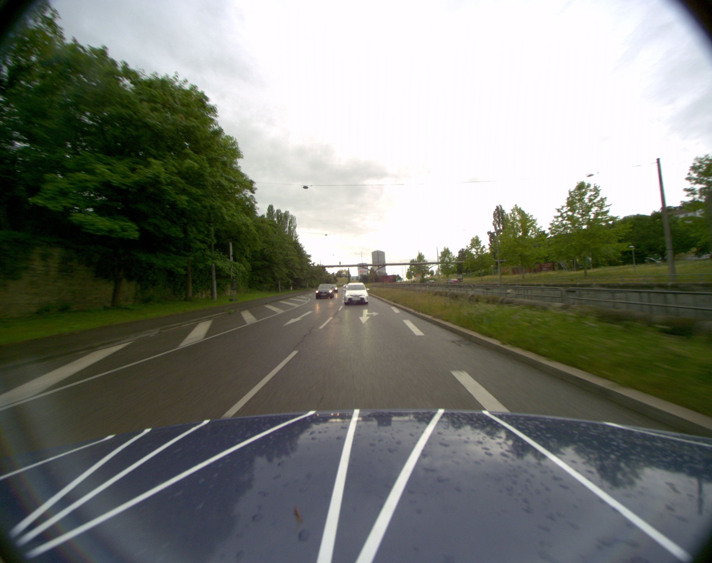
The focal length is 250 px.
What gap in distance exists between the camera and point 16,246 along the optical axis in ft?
35.0

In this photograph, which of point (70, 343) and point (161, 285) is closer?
point (70, 343)

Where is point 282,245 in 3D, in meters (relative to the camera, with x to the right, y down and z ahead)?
(-12.20, -6.28, 40.58)

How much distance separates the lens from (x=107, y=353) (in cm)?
688

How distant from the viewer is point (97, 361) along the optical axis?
20.0ft

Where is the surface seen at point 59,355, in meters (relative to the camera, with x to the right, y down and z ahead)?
(-7.37, 1.76, 6.19)

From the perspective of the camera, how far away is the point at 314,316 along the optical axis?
13.0m

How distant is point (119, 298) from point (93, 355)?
994cm

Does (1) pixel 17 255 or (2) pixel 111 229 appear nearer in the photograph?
(2) pixel 111 229

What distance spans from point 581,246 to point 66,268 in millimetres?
49030

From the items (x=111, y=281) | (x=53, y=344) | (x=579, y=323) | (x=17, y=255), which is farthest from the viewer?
(x=111, y=281)

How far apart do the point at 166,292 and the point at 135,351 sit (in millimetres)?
15598

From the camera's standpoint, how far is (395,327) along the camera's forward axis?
9.37 m

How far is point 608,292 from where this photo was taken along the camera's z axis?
16596 mm

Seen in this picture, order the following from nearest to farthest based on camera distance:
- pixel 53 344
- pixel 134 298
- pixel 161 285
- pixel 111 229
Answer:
pixel 53 344 → pixel 111 229 → pixel 134 298 → pixel 161 285

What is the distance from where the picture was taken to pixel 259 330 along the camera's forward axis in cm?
954

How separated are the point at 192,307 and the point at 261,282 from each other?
2294 cm

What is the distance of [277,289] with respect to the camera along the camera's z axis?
149 feet

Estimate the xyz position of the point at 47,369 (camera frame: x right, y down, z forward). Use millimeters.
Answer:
(-6843, 1880, 5524)

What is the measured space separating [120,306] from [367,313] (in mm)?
13805

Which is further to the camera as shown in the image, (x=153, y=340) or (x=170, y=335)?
(x=170, y=335)

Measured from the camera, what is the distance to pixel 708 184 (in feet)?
71.2

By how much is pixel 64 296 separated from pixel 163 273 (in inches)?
277
